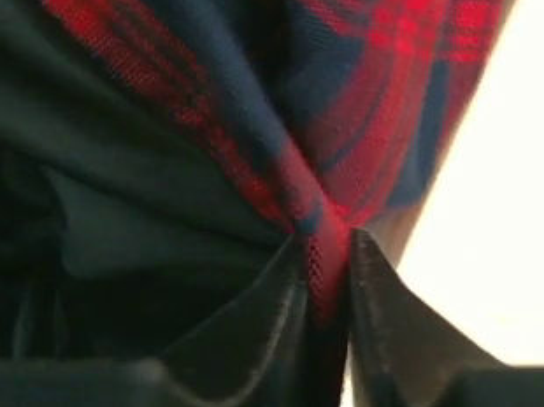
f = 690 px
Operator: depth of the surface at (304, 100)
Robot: 13.9 centimeters.
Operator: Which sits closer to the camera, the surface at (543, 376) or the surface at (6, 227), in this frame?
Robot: The surface at (543, 376).
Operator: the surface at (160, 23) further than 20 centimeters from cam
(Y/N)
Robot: N.
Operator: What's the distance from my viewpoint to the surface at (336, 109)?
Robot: 14.2 centimeters.
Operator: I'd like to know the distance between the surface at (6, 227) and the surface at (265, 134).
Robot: 13.3 centimeters.
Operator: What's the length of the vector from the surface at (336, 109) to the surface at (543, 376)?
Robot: 11.2 centimeters.
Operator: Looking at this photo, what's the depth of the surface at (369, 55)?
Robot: 14.2 centimeters.
